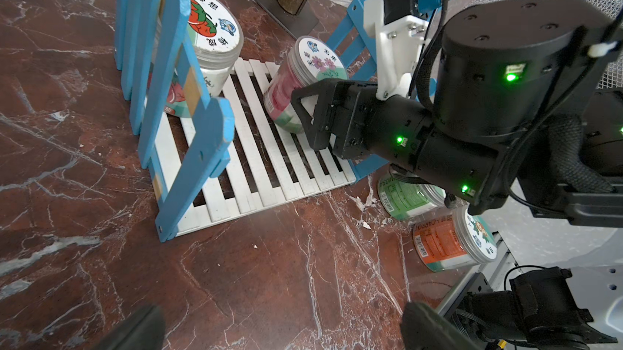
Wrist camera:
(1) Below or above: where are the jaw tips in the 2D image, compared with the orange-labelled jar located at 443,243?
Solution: Below
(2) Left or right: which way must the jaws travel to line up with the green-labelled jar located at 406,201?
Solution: Right
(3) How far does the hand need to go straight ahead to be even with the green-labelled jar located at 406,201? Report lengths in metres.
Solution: About 0.275 m
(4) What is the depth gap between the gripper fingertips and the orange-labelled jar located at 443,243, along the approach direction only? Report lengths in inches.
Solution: About 9.4 in
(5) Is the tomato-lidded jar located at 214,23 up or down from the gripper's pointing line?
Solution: Up
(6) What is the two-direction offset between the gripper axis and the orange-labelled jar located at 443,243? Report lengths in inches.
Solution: Right by 9.9 in, down by 7.0 in
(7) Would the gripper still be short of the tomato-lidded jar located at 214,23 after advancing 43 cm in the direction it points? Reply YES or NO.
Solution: NO
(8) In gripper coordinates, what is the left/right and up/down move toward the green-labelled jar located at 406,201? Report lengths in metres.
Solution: Right by 0.198 m, down by 0.127 m
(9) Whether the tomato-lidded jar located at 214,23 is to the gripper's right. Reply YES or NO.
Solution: NO
